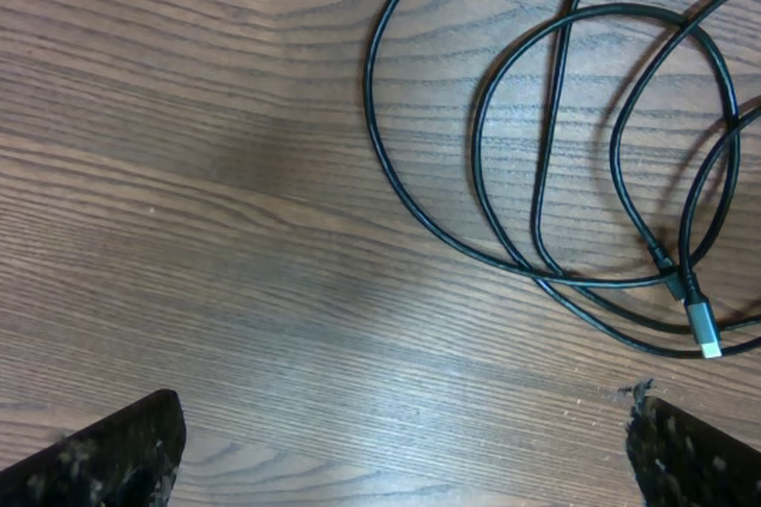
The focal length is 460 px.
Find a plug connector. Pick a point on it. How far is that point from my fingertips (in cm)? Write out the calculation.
Where the fingertips would meet: pixel (406, 416), depth ≈ 9.5 cm
Plug connector: pixel (701, 317), depth ≈ 24.6 cm
Forward = object depth - fingertip depth = 24.6 - 9.5 = 15.1 cm
Right of the fingertips ≈ 15.8 cm
Down from the fingertips ≈ 0.1 cm
Distance = sqrt(forward^2 + right^2 + down^2) = sqrt(15.1^2 + 15.8^2 + 0.1^2) = 21.9 cm
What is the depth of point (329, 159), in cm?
24.2
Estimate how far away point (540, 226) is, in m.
0.252
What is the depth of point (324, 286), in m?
0.261
